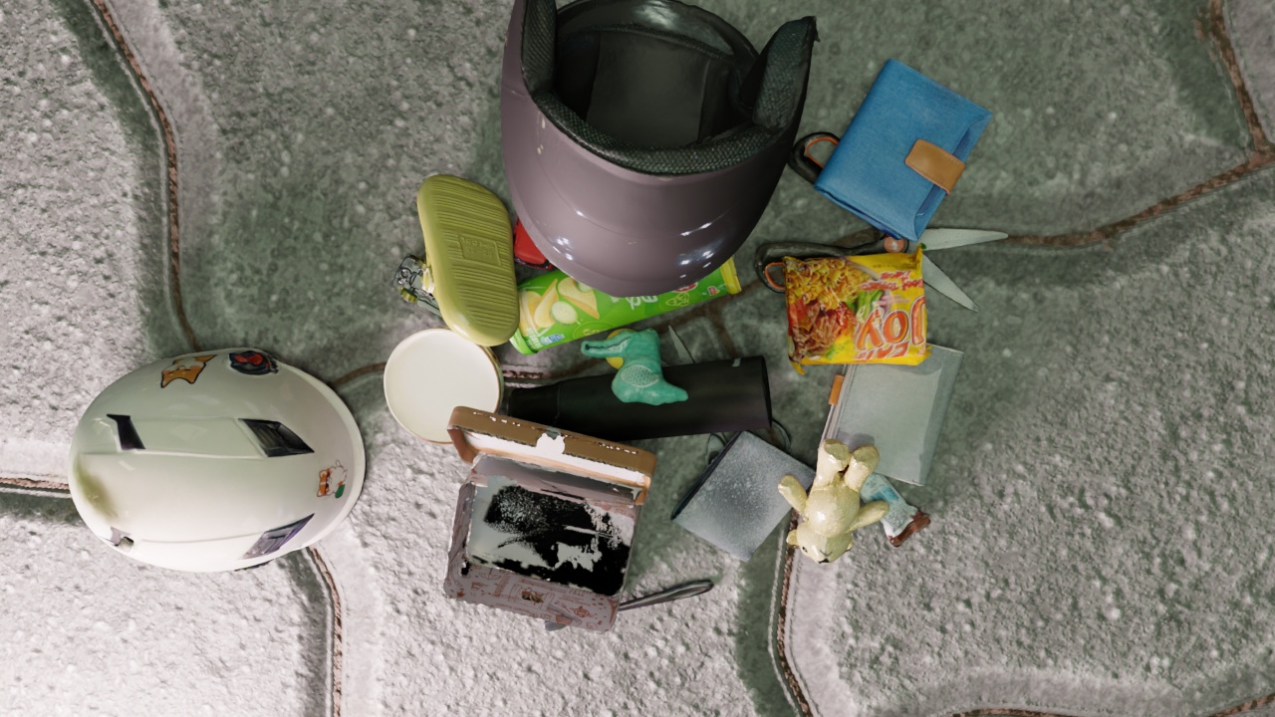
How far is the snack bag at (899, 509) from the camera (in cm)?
87.9
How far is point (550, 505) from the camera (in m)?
0.790
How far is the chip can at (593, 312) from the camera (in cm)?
84.3
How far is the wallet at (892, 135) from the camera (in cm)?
79.9
